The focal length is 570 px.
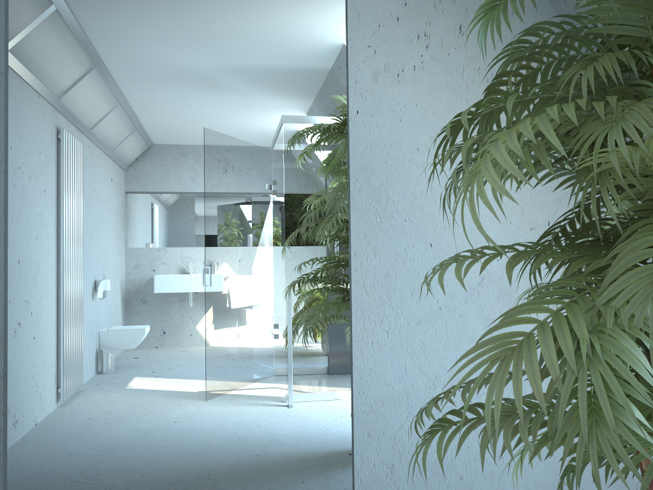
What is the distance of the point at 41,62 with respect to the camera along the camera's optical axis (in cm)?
180

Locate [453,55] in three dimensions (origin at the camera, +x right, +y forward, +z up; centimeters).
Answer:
(45, 203, 68)

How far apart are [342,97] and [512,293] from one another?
3.03 ft

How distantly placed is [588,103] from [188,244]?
4.40 feet

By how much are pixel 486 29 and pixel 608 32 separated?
1.05 feet

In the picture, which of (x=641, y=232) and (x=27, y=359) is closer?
(x=641, y=232)

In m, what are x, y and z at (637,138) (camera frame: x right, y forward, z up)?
(0.40, 0.72, 0.14)

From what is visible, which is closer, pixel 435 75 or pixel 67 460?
pixel 67 460

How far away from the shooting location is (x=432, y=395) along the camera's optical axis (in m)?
1.97

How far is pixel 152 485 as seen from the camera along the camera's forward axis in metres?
1.82

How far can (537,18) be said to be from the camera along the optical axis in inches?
82.3

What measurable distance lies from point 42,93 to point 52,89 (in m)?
0.03

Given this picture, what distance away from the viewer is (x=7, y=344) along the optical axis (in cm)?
176

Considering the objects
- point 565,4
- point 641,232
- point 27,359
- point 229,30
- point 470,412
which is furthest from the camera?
point 565,4

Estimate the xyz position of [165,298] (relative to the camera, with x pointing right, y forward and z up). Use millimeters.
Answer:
(-525, 1844, -176)

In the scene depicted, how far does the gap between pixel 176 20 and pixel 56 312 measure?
1.02 meters

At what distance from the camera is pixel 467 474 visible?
1.99 meters

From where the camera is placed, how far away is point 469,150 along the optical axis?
3.53 feet

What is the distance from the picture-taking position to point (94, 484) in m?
1.79

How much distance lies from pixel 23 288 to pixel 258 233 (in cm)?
75

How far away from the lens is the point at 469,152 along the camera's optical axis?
3.54ft

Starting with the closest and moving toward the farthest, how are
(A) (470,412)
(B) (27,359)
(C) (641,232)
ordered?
(C) (641,232) → (A) (470,412) → (B) (27,359)

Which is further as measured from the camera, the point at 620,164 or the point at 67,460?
the point at 67,460
